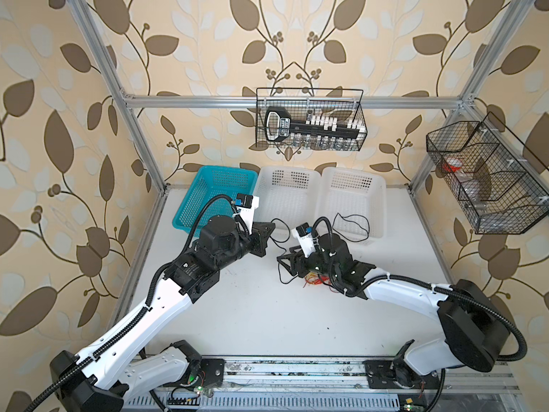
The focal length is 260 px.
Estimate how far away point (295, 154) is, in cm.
112.4
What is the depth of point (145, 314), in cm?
44.5
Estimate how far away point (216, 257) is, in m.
0.516
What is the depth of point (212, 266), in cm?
52.8
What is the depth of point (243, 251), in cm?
59.0
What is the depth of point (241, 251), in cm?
58.5
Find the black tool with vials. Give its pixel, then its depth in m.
(320, 131), 0.838 m
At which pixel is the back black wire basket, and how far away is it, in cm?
(287, 118), 83.4 cm
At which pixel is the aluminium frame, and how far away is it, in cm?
(139, 132), 102.8 cm
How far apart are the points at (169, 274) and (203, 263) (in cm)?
7.0
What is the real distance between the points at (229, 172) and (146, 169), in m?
0.361
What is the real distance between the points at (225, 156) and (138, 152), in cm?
35.0
